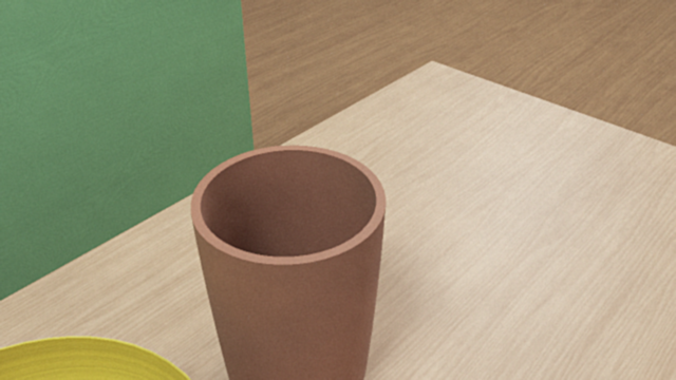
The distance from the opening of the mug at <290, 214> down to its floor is 123 mm.
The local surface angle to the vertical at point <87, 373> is 16°.
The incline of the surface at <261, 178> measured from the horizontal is 89°.
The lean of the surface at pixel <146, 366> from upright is 5°.
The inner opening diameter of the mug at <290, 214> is 86 mm.
